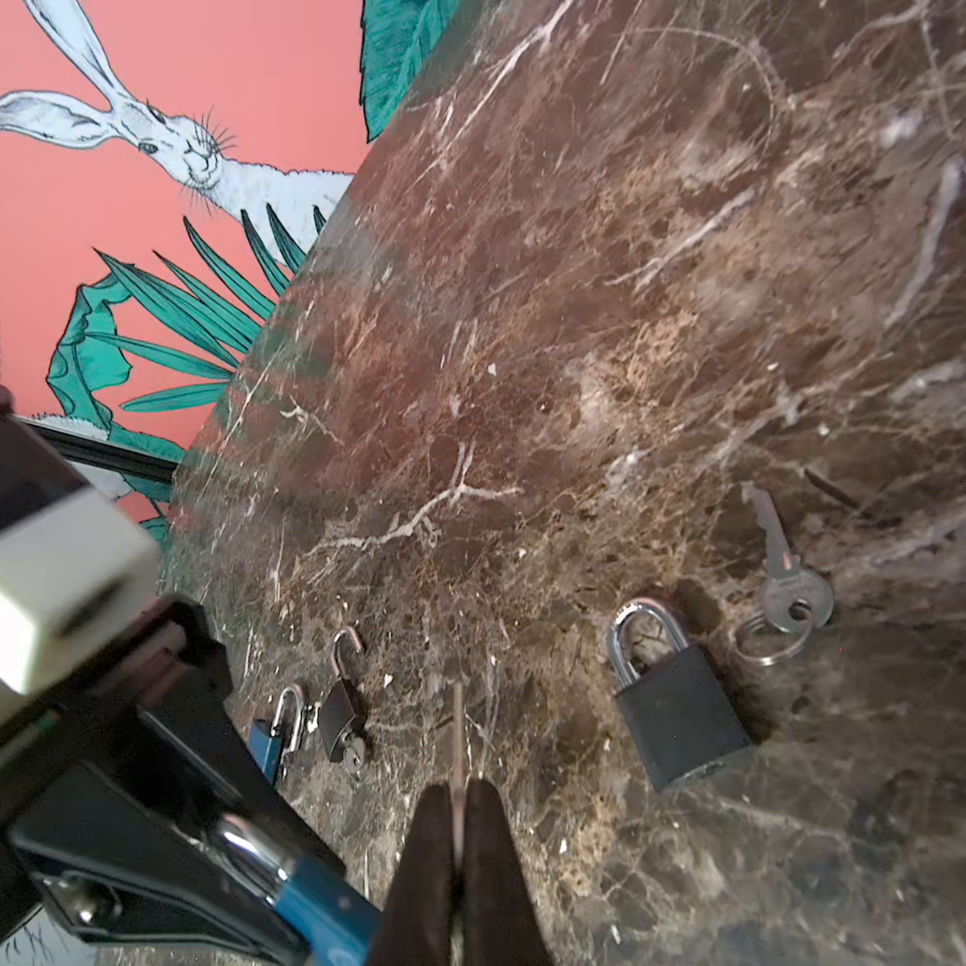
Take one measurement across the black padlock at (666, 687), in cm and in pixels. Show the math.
Actual size ≈ 3.0 cm
Edges: (621, 711), (710, 664)
Size in pixels = √((710 - 621)² + (711 - 664)²) = 101 px
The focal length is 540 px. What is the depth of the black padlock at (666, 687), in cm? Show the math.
Depth = focal length × actual size / size in pixels = 540 × 3.0 / 101 = 16.0 cm
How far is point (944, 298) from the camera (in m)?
0.14
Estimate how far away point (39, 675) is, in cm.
11.7
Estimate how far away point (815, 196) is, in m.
0.17
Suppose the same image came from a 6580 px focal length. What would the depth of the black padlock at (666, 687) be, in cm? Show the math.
Depth = focal length × actual size / size in pixels = 6580 × 3.0 / 101 = 195.4 cm
